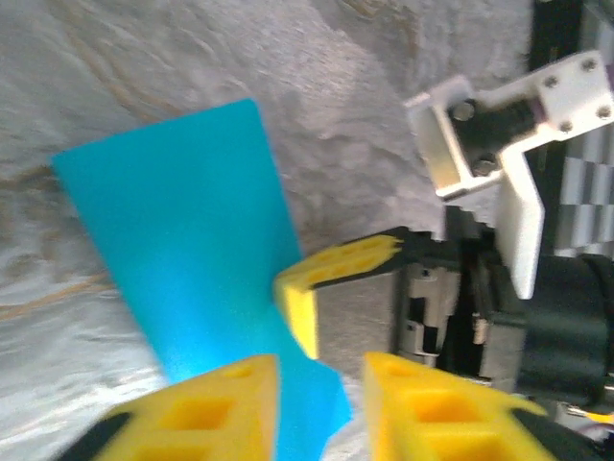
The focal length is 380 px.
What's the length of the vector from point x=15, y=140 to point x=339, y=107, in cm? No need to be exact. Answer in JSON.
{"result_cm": 14}
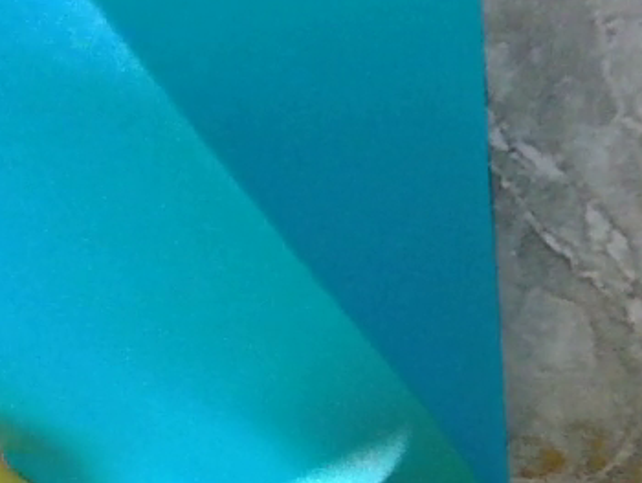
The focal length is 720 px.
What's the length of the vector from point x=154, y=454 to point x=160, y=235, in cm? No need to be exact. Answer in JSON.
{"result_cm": 4}
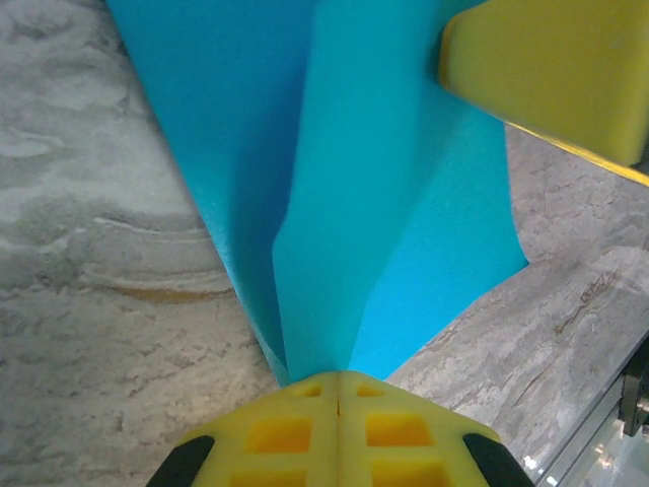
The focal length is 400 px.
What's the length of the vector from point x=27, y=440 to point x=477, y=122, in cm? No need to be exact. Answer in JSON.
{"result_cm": 12}
